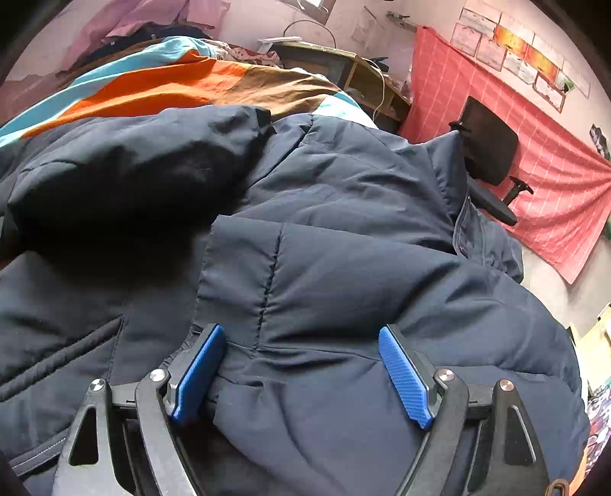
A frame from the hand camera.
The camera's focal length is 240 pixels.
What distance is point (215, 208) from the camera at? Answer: 15.7 centimeters
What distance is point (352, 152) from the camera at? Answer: 20.1 centimeters
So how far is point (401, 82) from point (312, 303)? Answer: 171.5 centimeters
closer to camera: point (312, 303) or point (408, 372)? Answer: Point (408, 372)
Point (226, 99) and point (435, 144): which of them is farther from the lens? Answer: Point (226, 99)
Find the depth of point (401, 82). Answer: 110.2 centimeters
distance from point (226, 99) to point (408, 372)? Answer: 38.3 centimeters
